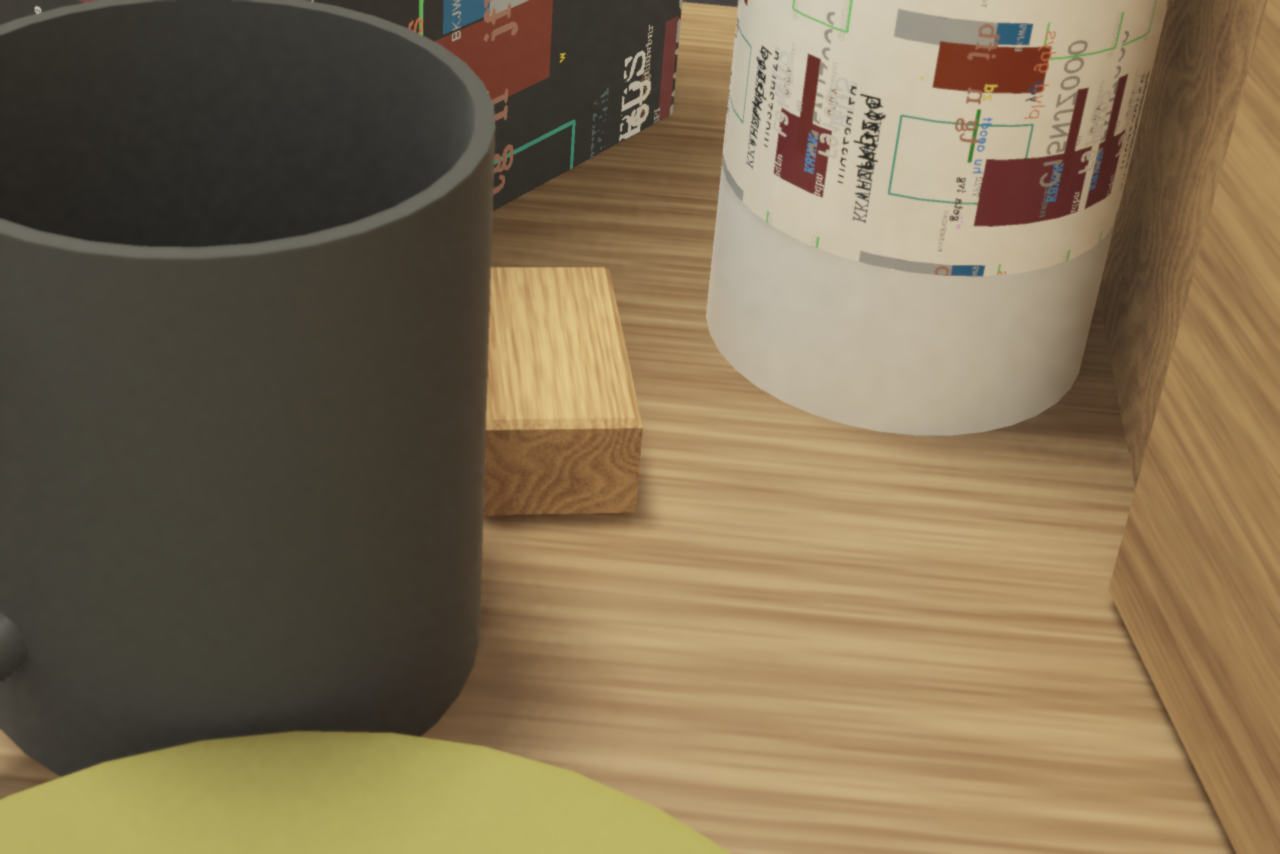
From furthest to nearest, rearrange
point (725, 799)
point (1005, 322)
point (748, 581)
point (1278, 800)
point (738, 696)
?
point (1005, 322) > point (748, 581) > point (738, 696) > point (725, 799) > point (1278, 800)

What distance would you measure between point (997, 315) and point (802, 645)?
89mm

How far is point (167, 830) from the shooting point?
291mm

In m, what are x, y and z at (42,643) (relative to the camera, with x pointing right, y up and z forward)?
(-0.093, -0.034, 0.303)

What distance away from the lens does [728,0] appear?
902 millimetres

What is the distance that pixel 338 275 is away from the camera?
268mm

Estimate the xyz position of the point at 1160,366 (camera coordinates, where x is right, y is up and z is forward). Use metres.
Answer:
(0.107, 0.012, 0.398)

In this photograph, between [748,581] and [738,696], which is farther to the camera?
[748,581]

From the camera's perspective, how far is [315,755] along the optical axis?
300 mm

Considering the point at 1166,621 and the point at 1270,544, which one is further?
the point at 1166,621

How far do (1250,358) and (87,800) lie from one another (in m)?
0.195

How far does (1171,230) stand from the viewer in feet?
1.319

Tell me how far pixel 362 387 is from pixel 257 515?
25mm

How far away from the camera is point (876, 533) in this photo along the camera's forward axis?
0.389 metres

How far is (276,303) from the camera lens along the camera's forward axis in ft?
0.871

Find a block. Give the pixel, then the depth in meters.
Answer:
(559, 397), 0.379 meters

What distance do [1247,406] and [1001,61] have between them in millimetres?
91

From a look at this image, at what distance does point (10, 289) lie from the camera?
0.265m
